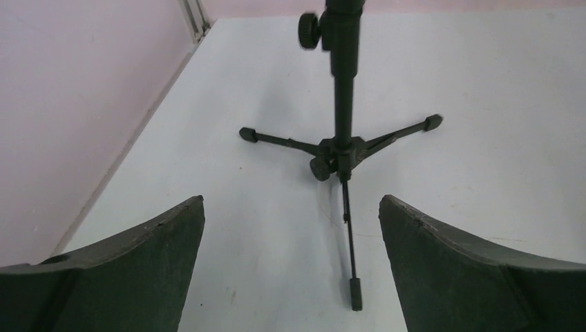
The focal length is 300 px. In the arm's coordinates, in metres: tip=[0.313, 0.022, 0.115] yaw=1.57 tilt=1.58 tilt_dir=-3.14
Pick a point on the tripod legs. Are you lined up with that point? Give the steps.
Tripod legs: at (352, 247)
Going straight down, the gripper lands at: (310, 280)
Error right in the picture ≈ 0.034 m
Error up in the picture ≈ 0.020 m
Picture right, in the arm's axes = (cos(yaw), sin(yaw)) = (cos(1.57), sin(1.57)) = (0.001, 1.000)
Picture up, in the arm's axes = (-sin(yaw), cos(yaw)) = (-1.000, 0.001)
Move = error right × picture right + error up × picture up = 0.034 × (0.001, 1.000) + 0.020 × (-1.000, 0.001) = (-0.020, 0.034) m
Target = tip + move = (0.313, 0.022) + (-0.020, 0.034) = (0.293, 0.056) m
Length of the move = √((-0.020)² + 0.034²) = 0.039 m
Lined up (within 0.02 m)? 0.039 ≥ 0.02, so no
